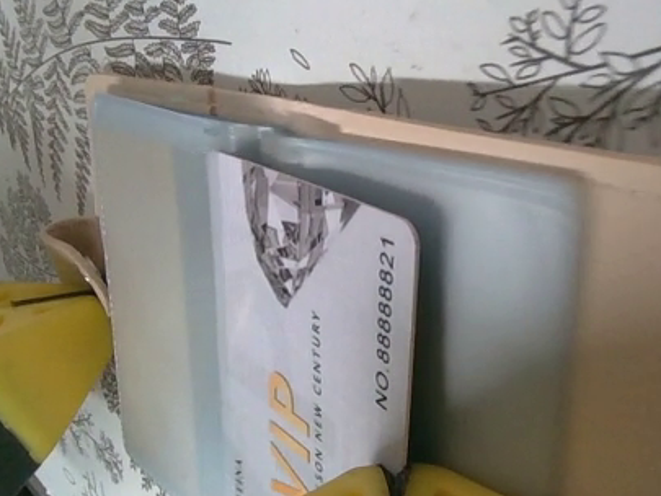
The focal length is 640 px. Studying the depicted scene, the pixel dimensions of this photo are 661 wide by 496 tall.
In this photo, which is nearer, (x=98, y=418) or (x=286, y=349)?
(x=286, y=349)

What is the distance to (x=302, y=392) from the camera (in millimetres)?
105

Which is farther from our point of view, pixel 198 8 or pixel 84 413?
pixel 84 413

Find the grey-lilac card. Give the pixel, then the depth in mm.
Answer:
(309, 340), 101 mm

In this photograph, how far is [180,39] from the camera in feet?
0.46

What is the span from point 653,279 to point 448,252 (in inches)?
1.05

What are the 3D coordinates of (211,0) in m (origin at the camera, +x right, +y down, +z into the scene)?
(-0.023, -0.048, 0.128)

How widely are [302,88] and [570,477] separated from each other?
75mm

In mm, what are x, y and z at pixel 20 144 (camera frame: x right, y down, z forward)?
(-107, -36, 230)

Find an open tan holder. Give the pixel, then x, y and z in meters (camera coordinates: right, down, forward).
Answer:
(660, 358), at (0.037, 0.012, 0.068)

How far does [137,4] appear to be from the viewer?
150 mm

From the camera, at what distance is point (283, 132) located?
0.10 meters

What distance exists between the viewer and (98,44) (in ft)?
0.55

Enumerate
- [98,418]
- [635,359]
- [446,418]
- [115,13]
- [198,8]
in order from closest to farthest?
1. [635,359]
2. [446,418]
3. [198,8]
4. [115,13]
5. [98,418]

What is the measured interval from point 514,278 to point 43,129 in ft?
0.58

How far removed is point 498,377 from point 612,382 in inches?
0.60

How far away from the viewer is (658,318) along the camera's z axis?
0.07 m

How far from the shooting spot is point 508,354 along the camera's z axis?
8.1cm

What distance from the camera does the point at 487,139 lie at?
81 mm
